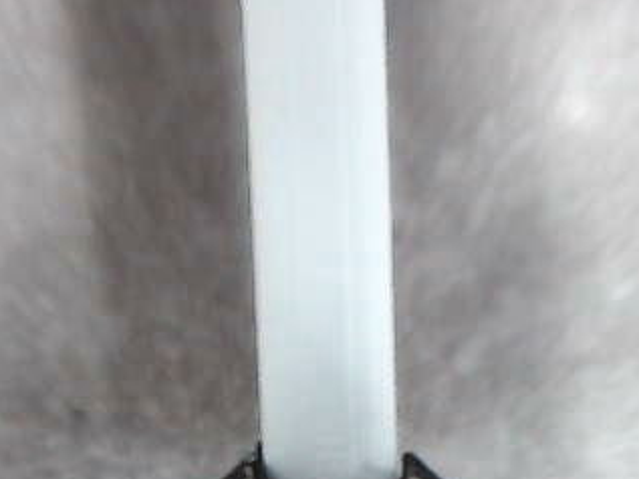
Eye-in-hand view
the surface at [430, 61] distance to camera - 15.4 centimeters
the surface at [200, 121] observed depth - 15.3 centimeters
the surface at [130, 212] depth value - 15.2 centimeters
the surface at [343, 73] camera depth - 11.3 centimeters
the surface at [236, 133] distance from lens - 15.3 centimeters
